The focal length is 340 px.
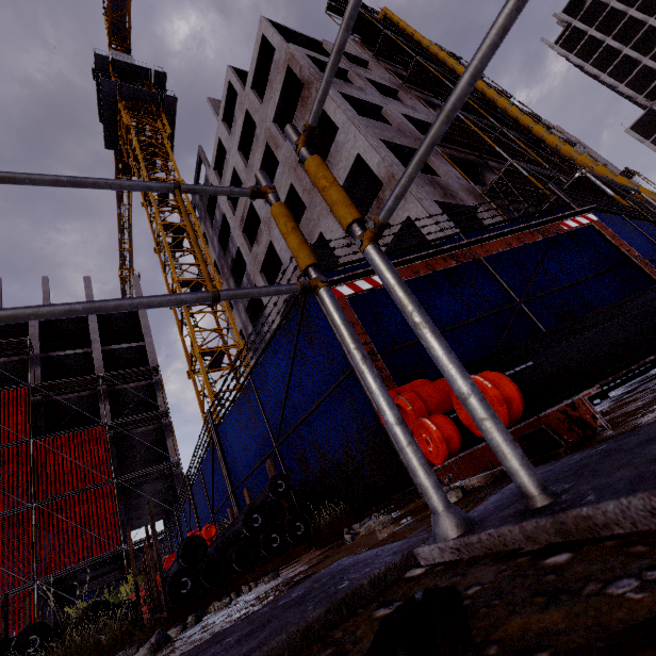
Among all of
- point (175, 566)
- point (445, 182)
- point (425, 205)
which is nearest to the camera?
point (175, 566)

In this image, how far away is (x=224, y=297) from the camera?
0.97 m

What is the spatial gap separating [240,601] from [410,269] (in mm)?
2916

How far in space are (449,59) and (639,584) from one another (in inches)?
1120

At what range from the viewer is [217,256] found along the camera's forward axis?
30.4 m

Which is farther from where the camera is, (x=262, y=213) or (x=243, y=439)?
(x=262, y=213)

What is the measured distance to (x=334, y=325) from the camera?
1.06 meters

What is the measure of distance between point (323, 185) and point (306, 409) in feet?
10.3

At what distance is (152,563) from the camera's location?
3372mm

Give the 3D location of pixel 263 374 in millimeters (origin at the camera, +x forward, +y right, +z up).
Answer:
(4704, -894, -646)

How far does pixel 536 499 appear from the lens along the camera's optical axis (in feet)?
2.16

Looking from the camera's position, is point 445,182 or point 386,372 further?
point 445,182

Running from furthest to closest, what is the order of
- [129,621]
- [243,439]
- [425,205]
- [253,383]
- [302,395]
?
[425,205]
[243,439]
[253,383]
[302,395]
[129,621]

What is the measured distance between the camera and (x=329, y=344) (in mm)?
3508

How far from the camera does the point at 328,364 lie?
357 centimetres

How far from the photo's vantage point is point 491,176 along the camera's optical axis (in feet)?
58.0

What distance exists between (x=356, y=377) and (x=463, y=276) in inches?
70.6

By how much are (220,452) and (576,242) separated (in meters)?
6.28

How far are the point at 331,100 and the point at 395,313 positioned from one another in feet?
50.0

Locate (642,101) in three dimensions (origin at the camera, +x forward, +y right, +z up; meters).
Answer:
(58.33, 52.79, 37.92)

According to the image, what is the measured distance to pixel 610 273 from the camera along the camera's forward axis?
13.9 ft

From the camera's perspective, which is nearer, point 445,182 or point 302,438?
point 302,438

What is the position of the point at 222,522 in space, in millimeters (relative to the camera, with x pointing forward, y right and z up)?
(6675, -2103, -3859)
